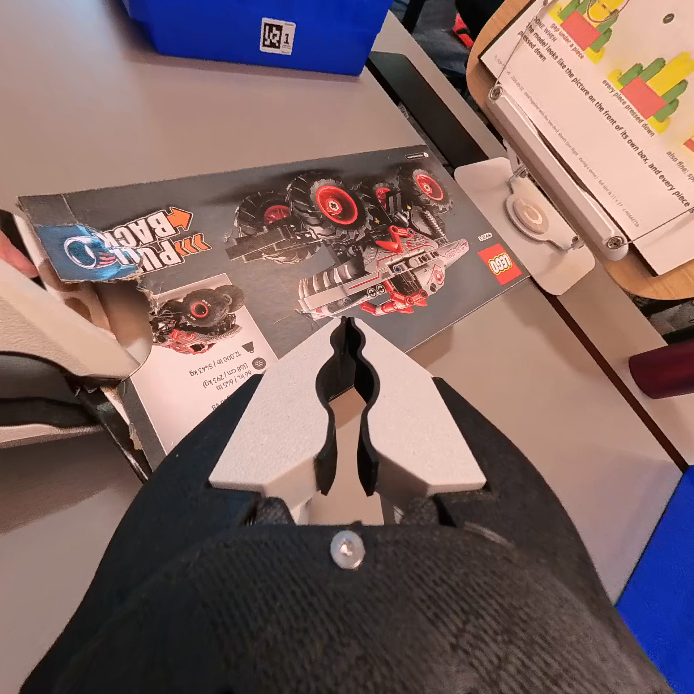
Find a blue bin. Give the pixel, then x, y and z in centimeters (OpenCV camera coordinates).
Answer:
[262,34], at (-9.4, -35.1, 32.7)

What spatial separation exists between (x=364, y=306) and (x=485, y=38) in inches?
14.25

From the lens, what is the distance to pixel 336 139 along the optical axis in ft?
1.156

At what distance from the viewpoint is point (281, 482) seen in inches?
2.56

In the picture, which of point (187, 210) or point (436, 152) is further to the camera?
point (436, 152)

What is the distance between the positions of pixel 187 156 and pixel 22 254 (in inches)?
8.16

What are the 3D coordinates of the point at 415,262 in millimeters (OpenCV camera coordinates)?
(44, -55, 188)

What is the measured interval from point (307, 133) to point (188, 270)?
29.4 cm

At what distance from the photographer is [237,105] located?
1.040 feet

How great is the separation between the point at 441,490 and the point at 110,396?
0.404 feet

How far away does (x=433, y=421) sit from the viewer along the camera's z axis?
0.079 metres

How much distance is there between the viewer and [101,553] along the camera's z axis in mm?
154

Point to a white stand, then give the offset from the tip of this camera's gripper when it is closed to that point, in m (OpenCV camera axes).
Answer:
(526, 225), offset (0.250, -0.155, 0.254)

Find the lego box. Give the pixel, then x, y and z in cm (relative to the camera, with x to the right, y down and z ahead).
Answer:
(338, 232), at (-0.5, -6.9, 17.6)

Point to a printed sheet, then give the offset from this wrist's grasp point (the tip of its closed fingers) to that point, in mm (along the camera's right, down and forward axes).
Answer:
(600, 94), offset (230, -215, 112)

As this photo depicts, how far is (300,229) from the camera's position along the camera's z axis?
0.550ft

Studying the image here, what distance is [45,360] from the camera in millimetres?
94

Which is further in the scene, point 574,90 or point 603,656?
point 574,90

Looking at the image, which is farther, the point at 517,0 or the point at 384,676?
the point at 517,0

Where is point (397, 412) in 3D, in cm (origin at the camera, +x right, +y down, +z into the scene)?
(1.4, 1.8, 8.2)

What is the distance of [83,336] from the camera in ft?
0.333
